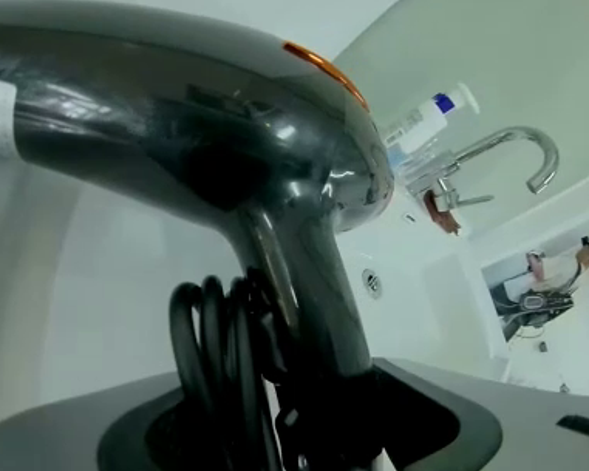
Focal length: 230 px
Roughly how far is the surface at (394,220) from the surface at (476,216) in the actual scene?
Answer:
Just about 101.5 cm.
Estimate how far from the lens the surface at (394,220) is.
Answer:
42.8 cm.
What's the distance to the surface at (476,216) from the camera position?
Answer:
It's roughly 106.8 cm from the lens.
